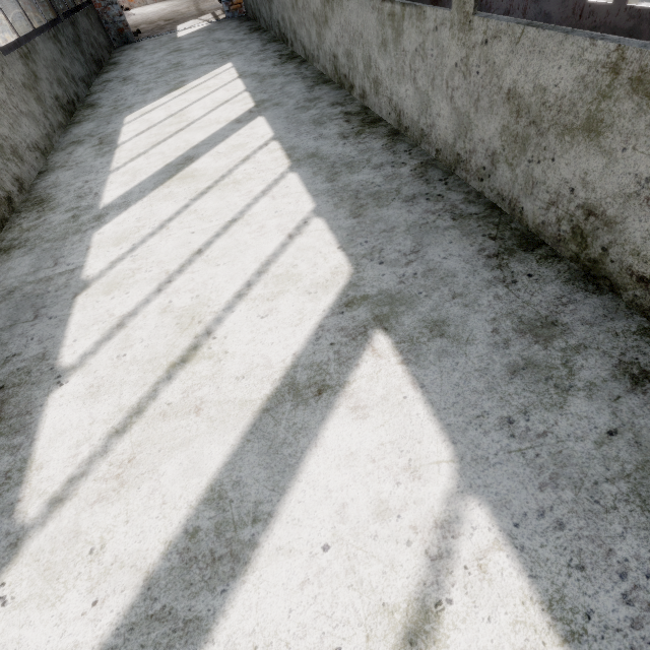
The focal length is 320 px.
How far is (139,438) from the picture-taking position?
1.34 m

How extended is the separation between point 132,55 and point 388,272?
9.00 metres

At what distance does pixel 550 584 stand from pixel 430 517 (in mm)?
333

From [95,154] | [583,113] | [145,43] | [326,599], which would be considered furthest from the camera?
[145,43]

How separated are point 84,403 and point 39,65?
5.28 meters

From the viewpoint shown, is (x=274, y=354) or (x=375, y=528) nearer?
(x=375, y=528)

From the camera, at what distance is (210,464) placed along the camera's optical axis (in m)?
1.23

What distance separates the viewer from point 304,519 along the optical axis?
1.07m

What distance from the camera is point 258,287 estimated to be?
1.81 metres

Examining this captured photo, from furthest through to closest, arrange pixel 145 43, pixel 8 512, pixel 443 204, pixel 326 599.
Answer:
pixel 145 43 > pixel 443 204 > pixel 8 512 > pixel 326 599

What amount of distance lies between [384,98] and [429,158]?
911mm

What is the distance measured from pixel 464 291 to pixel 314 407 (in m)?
0.91

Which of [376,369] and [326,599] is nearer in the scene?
[326,599]

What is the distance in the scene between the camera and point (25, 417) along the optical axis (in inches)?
58.6

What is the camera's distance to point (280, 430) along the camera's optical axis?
4.18 feet

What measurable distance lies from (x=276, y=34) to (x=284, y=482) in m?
7.63

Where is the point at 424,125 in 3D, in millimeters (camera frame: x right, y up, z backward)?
(737, 1485, -2418)

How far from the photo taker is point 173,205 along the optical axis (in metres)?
2.55

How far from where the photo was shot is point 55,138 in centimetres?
400

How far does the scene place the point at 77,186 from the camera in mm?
3059

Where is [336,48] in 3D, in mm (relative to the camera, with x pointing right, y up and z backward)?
(126, 2994, -3516)

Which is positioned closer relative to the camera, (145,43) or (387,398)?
(387,398)

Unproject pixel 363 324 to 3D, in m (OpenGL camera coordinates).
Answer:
(0.18, 0.00, -1.54)
